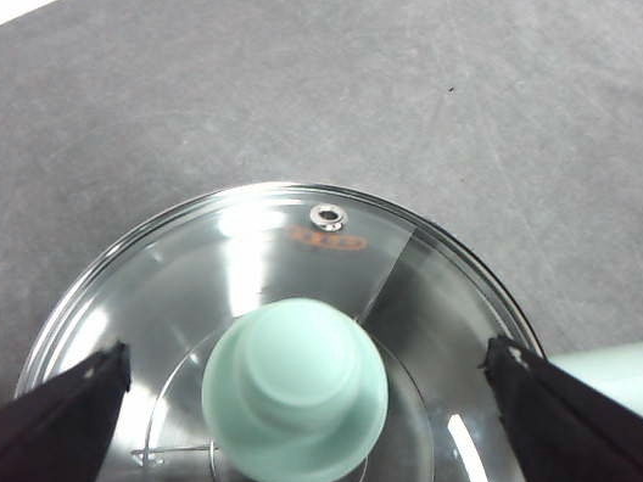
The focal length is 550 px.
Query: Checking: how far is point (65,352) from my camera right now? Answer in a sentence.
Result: Point (65,352) sits 0.166 metres from the camera.
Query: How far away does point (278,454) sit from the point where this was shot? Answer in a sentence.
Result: The camera's distance to point (278,454) comes out to 0.140 metres.
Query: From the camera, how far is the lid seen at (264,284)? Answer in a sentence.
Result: The image puts the lid seen at (264,284) at a depth of 0.204 metres.
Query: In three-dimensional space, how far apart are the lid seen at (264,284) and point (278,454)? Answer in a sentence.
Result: The 3D distance between the lid seen at (264,284) and point (278,454) comes to 0.075 metres.
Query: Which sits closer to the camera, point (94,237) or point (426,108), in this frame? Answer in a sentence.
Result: Between point (426,108) and point (94,237), the nearer to the camera turns out to be point (94,237).
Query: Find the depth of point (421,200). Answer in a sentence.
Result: Measured from the camera, point (421,200) is 0.384 metres away.
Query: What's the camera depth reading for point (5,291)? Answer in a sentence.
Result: Point (5,291) is at a depth of 0.327 metres.
